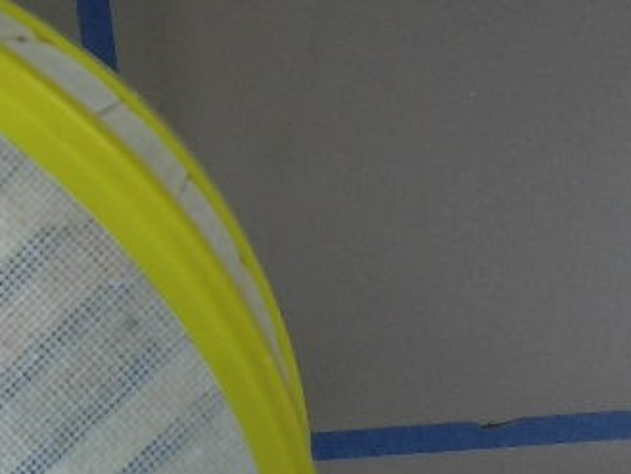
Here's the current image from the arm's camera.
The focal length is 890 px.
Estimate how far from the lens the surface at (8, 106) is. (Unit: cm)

11.0

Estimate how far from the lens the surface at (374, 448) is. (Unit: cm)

29.3

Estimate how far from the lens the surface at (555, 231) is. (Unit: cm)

28.3

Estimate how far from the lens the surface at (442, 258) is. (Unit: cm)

28.2

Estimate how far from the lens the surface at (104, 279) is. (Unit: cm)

15.0

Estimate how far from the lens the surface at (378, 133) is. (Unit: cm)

27.4

